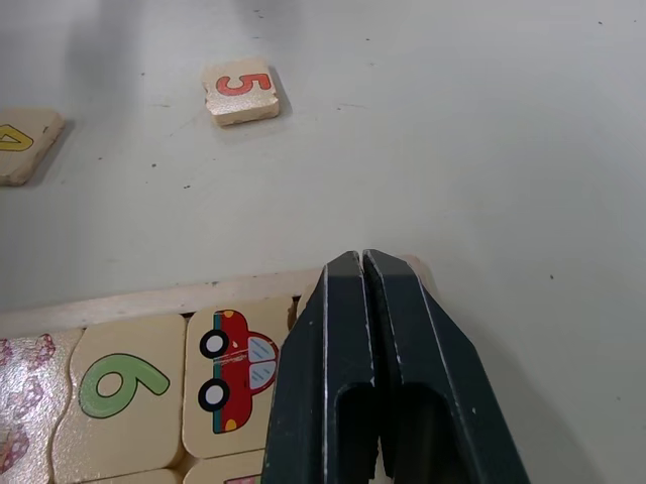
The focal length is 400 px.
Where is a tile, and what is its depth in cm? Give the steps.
Pixel: (119, 426)
Edges: (72, 397), (181, 400)
Apparent size = √((181 - 72)² + (400 - 397)²) = 109 px
Physical size ≈ 2.6 cm
Distance from the camera = focal length × physical size / apparent size = 400 × 2.6 / 109 = 9.5 cm
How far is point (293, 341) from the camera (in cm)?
7.1
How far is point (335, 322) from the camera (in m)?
0.071
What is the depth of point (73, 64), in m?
0.177
